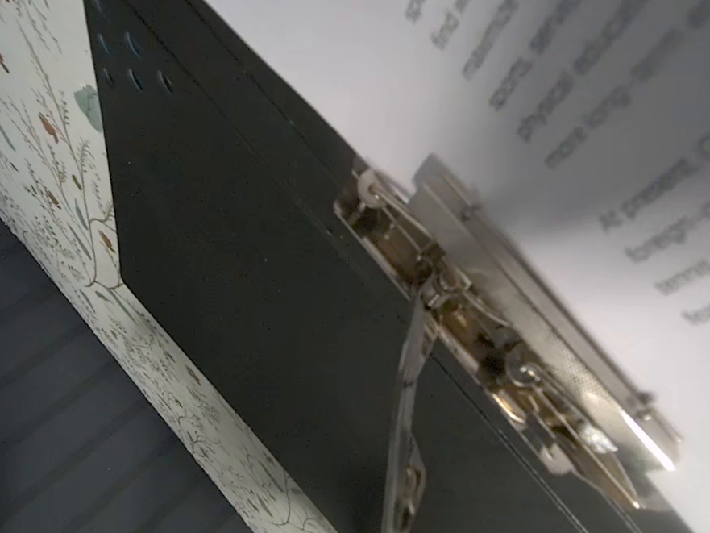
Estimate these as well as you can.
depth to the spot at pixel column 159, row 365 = 46 cm
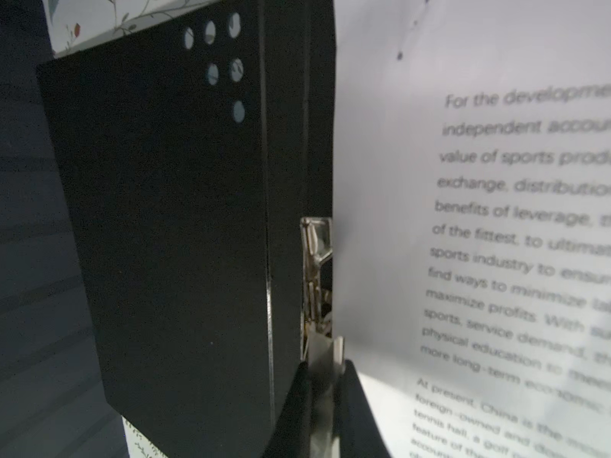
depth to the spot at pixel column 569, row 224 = 7 cm
